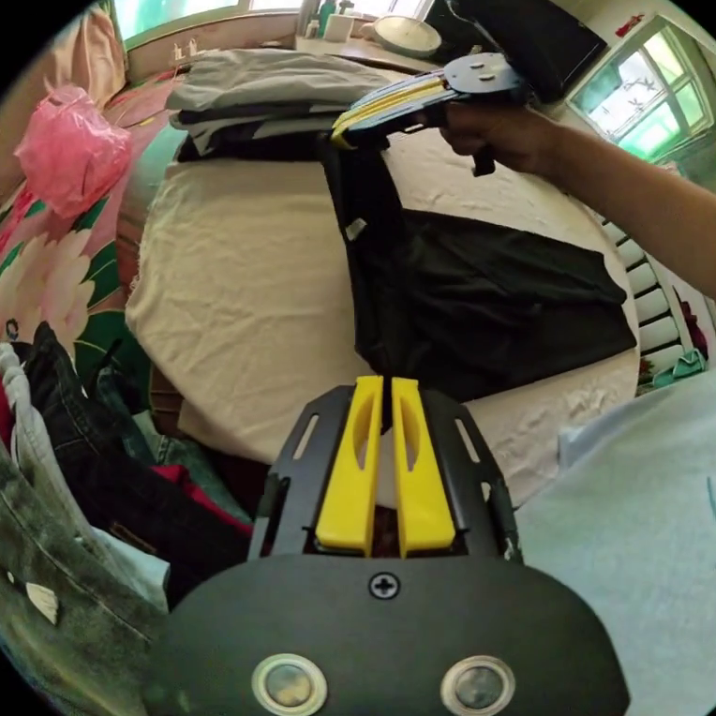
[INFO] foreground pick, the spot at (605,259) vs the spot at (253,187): the spot at (253,187)
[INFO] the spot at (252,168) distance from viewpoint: 33.2 cm
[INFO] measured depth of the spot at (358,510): 6.4 cm
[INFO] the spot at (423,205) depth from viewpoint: 37.6 cm
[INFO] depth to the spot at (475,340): 30.8 cm
